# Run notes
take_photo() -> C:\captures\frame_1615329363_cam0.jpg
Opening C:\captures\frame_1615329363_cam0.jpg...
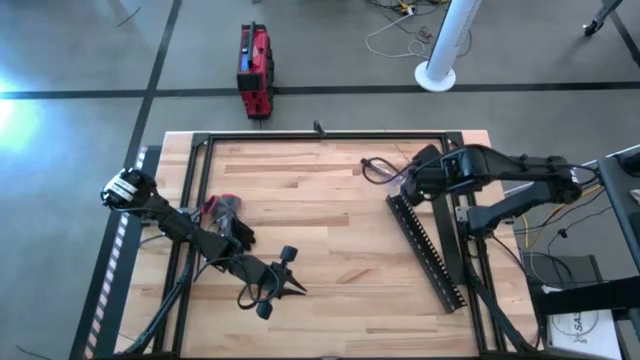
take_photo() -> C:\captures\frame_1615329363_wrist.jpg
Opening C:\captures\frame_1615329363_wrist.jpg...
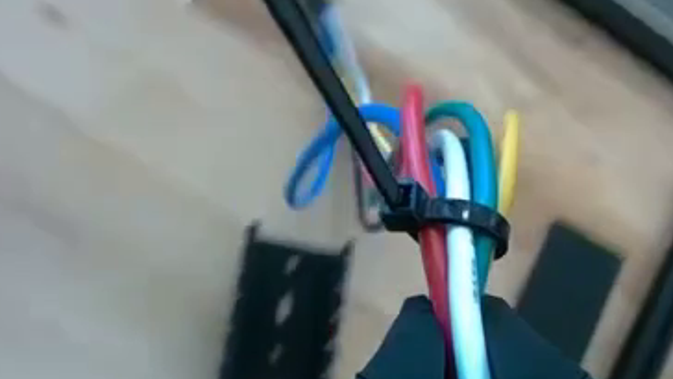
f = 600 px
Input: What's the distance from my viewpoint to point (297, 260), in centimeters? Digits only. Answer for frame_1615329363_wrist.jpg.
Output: 33.5
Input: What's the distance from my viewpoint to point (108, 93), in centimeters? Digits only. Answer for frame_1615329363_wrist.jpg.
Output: 34.9
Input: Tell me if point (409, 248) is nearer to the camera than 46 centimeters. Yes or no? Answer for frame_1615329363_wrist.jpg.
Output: Yes
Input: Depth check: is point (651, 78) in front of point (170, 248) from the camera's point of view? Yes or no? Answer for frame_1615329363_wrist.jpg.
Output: No
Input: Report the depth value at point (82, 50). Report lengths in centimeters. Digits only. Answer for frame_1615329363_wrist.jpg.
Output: 35.3
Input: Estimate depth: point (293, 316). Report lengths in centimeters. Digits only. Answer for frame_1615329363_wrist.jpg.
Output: 32.7
